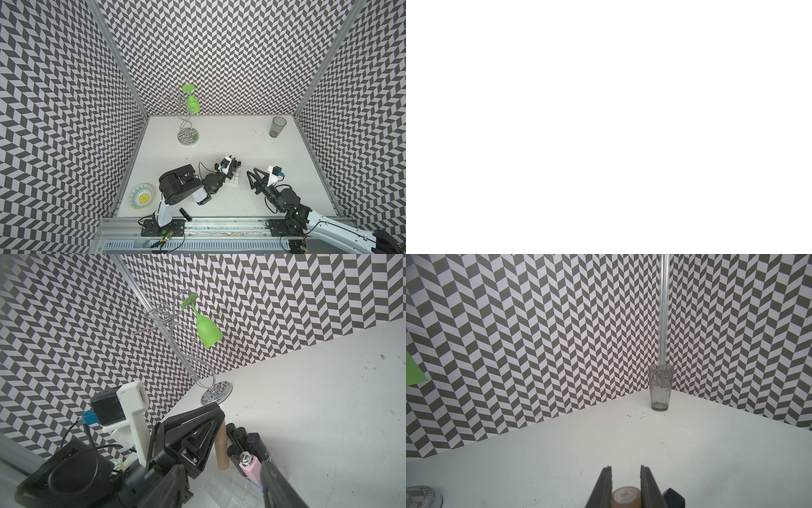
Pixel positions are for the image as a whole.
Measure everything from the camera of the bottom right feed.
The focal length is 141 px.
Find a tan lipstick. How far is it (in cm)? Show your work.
Location: (626, 497)
Edges: (611, 497), (641, 497)
Apparent span = 641 - 611 = 30 px
Physical span ~ 1.5 cm
Distance = focal length * physical span / apparent span = 141 * 1.5 / 30 = 7.0 cm
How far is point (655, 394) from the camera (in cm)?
46.5
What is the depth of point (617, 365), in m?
0.612
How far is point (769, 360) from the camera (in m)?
0.428
